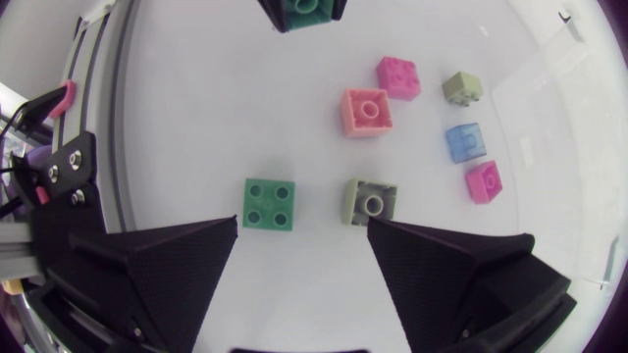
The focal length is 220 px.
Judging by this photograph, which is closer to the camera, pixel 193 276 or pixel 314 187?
pixel 193 276

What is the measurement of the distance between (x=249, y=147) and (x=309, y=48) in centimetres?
10.2

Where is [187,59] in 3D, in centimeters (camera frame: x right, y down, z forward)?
(-10.6, -9.6, 16.6)

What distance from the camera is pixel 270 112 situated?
16.5 cm

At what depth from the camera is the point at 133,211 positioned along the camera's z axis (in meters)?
0.140

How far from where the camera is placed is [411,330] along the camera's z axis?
5.5 cm

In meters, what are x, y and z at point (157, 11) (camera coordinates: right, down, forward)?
(-0.176, -0.184, 0.173)

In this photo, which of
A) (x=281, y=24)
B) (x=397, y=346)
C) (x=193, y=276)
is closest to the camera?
(x=193, y=276)

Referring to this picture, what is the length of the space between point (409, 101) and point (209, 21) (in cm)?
20.9

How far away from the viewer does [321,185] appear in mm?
159

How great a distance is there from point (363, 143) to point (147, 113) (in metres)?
0.184

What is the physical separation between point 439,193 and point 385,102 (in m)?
0.093

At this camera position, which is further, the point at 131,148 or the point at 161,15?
the point at 161,15

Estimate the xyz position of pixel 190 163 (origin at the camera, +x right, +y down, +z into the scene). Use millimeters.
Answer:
(-86, -2, 152)

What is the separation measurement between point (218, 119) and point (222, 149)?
2.5 cm

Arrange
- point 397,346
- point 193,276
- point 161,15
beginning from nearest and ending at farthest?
point 193,276 → point 397,346 → point 161,15

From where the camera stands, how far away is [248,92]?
16.6cm

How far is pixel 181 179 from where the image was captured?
0.149 metres

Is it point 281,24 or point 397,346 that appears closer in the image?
point 281,24

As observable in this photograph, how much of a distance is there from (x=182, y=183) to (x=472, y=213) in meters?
0.258

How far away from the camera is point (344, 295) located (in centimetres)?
14.7

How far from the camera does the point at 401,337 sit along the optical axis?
143 mm

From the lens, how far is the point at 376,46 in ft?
0.613
